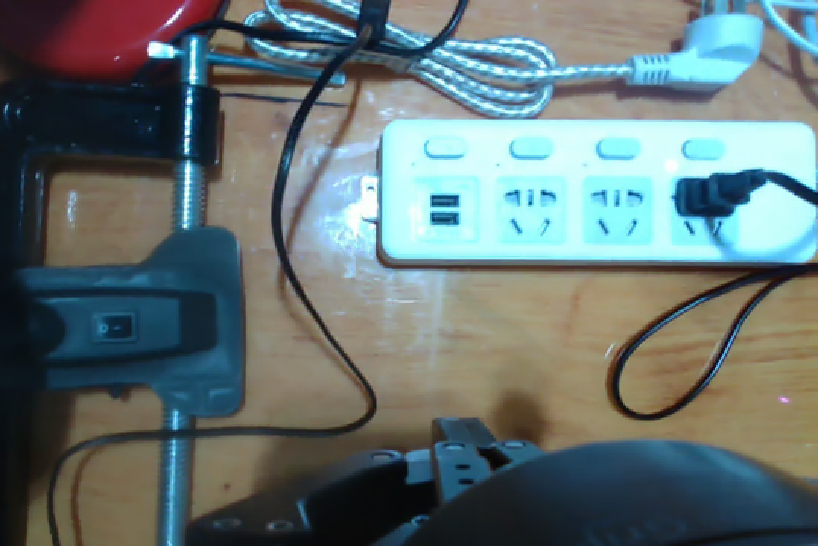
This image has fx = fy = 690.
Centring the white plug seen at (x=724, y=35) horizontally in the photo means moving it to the left.
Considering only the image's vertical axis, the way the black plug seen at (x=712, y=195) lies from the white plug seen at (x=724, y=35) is down.
